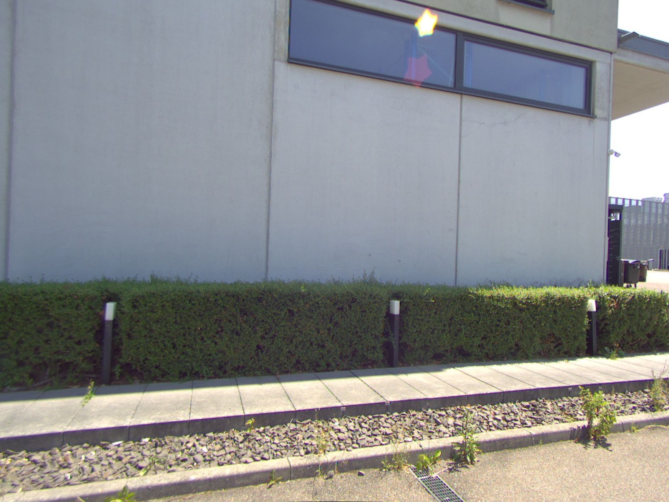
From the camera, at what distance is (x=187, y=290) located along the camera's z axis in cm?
402

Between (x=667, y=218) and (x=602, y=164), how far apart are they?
67.8 m

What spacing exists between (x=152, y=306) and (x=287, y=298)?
1292 mm

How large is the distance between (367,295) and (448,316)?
107 cm

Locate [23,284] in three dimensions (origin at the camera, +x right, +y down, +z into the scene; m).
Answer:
(-2.96, 0.31, 3.94)

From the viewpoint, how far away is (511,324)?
510 centimetres

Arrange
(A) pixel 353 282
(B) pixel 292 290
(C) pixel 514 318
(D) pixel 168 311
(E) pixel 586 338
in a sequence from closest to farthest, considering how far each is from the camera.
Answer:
(D) pixel 168 311 < (B) pixel 292 290 < (A) pixel 353 282 < (C) pixel 514 318 < (E) pixel 586 338

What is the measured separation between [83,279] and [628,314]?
7134 mm

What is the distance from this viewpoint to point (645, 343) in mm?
6021

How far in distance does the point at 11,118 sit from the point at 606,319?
306 inches

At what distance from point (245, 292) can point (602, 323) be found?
5.12 m

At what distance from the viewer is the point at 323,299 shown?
444 centimetres

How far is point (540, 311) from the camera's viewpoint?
5282 mm

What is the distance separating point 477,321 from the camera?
16.4 ft

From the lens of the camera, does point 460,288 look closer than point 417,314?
No

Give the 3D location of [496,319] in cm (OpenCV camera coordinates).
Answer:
(202, 82, 509)

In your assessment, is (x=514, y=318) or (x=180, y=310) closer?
(x=180, y=310)

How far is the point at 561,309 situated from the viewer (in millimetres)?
5386

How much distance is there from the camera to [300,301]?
4.35 metres

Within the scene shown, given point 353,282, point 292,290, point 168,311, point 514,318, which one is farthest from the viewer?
point 514,318

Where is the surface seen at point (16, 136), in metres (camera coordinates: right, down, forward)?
(-3.50, -1.21, 4.56)

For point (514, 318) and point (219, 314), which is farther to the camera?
point (514, 318)

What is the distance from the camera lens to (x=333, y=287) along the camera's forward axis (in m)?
4.96
